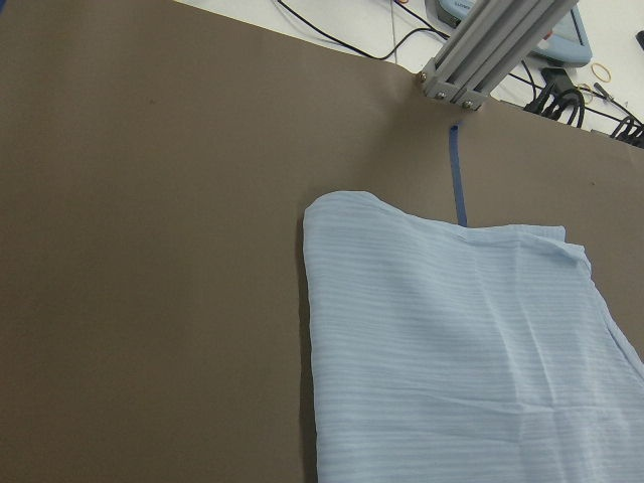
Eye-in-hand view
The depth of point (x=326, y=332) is 330 millimeters.
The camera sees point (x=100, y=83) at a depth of 350 millimeters.
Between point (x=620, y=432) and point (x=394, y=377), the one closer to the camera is point (x=394, y=377).
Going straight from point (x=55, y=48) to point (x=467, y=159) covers 364 millimeters.
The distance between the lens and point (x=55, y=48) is 348 millimeters.
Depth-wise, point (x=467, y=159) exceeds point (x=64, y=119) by 129 millimeters.
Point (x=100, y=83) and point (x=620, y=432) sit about 499 millimeters from each other.
